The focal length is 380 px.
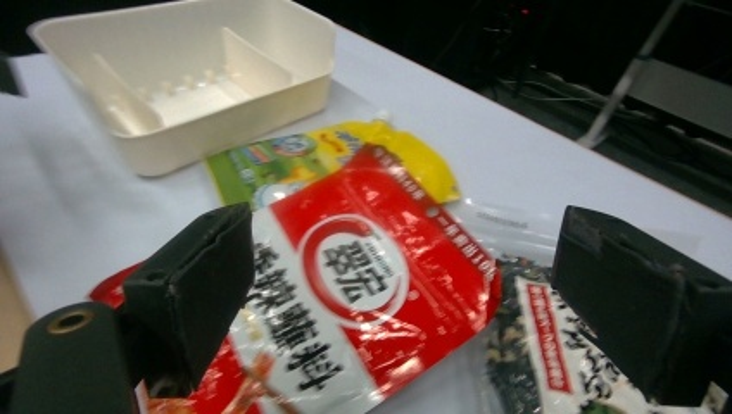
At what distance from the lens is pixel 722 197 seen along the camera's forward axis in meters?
1.441

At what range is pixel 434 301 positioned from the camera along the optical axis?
22.5cm

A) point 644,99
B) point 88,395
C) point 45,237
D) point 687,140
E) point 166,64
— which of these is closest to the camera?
point 88,395

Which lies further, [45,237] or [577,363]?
[45,237]

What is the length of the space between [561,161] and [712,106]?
1350mm

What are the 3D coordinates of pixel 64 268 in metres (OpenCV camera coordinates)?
(-0.206, 0.042, 0.256)

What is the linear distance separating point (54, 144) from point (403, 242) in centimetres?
33.5

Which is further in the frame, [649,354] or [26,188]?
[26,188]

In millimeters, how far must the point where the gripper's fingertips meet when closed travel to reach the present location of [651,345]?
65

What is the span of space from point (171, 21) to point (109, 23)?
5.7 centimetres

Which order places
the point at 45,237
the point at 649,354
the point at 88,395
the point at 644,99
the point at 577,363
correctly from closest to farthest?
the point at 88,395 < the point at 649,354 < the point at 577,363 < the point at 45,237 < the point at 644,99

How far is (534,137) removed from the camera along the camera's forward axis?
0.436 meters

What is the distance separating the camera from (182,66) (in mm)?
409

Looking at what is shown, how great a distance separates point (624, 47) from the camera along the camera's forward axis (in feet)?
5.588

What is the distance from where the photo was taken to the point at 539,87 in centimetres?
195.0

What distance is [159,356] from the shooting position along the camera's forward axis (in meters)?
0.066

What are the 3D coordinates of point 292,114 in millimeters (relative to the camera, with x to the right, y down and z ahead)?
(-75, -97, 390)

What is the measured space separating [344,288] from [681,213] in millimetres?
350

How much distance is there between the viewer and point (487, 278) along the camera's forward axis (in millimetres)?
224

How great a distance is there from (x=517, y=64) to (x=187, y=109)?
1932 millimetres

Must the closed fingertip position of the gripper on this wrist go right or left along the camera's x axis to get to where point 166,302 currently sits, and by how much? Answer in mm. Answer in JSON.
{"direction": "left", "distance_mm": 42}

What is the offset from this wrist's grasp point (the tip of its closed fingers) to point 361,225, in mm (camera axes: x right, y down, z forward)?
(-11, 4, 150)

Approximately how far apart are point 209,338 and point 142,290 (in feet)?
0.060

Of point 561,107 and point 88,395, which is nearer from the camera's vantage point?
point 88,395

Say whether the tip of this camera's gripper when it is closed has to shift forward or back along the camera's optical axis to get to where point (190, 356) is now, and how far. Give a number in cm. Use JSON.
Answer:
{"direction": "back", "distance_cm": 4.5}

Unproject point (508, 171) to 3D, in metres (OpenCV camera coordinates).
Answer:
(0.148, -0.037, 0.384)

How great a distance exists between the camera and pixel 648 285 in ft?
0.218
